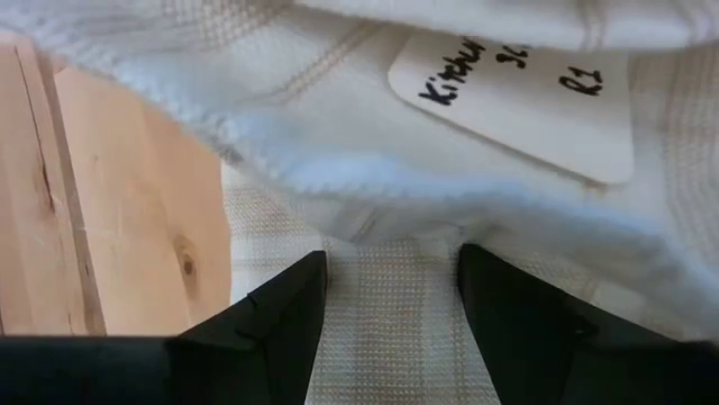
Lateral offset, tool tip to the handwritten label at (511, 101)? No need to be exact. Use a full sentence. The left/right gap between the gripper fingers and the handwritten label at (511, 101) measures 4 centimeters right.
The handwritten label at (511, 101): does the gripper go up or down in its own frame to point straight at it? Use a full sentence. In gripper coordinates, pointing straight at the handwritten label at (511, 101) requires the gripper to move up.
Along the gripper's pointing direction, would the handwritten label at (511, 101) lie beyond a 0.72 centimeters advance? yes
